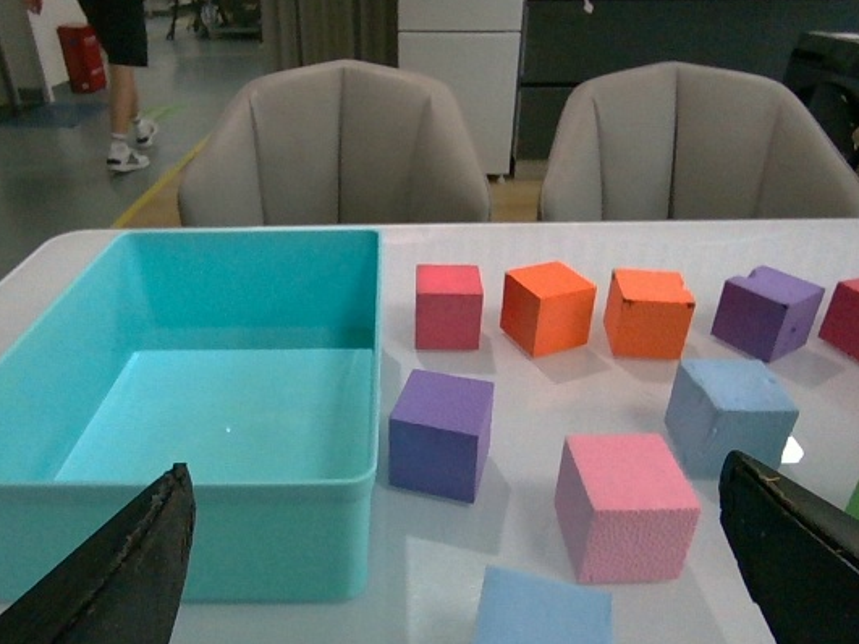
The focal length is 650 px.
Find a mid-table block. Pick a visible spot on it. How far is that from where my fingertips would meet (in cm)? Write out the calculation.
Where the fingertips would meet: pixel (435, 459), depth ≈ 10.2 cm
Mid-table block: pixel (732, 416), depth ≈ 41.9 cm
Forward = object depth − fingertip depth = 41.9 − 10.2 = 31.7 cm
Right of the fingertips ≈ 22.1 cm
Down from the fingertips ≈ 3.9 cm
Straight-line distance = √(forward² + right² + down²) = √(31.7² + 22.1² + 3.9²) = 38.8 cm
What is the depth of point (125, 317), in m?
0.579
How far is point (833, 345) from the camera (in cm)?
59.0
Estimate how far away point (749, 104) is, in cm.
102.9
